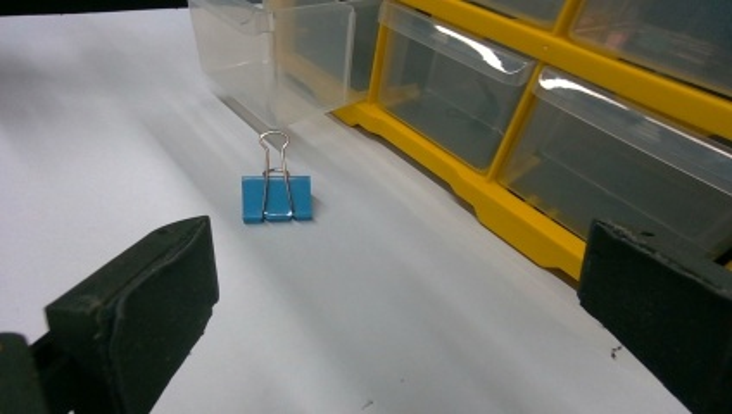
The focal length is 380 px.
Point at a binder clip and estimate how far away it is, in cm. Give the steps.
Location: (275, 192)
Edges: (244, 177), (308, 177)
Span in the image = 308 − 244 = 64 px
Physical span ≈ 3.9 cm
Distance = focal length × physical span ÷ span in the image = 380 × 3.9 ÷ 64 = 23.2 cm
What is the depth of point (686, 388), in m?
0.07
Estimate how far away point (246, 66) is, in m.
0.26
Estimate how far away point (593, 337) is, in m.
0.20
